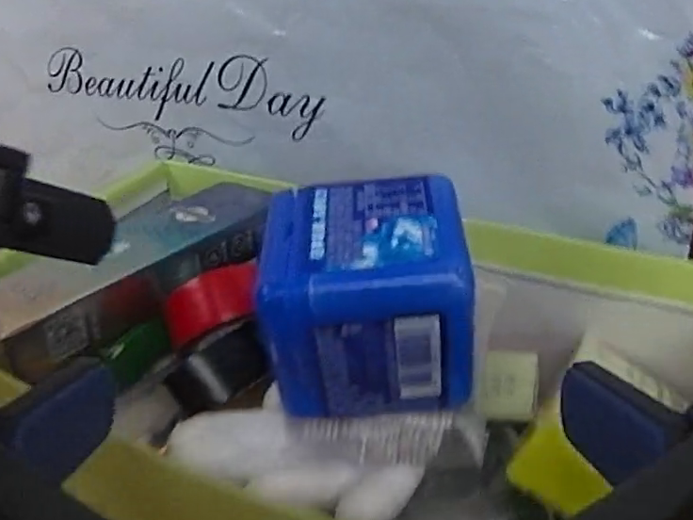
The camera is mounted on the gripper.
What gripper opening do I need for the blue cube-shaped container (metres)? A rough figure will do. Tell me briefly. The blue cube-shaped container measures 0.06 m across.
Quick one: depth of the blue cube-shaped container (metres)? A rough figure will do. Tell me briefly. The camera sees the blue cube-shaped container at a depth of 0.18 m.
